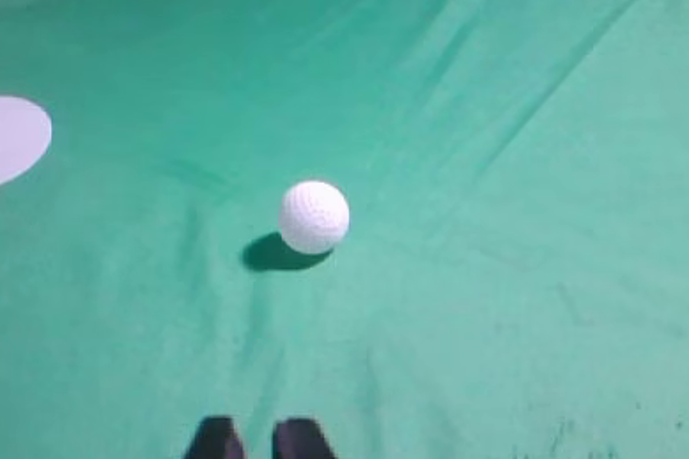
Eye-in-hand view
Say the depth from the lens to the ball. It's roughly 47.0 cm from the lens.
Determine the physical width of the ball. Probably around 3.7 cm.
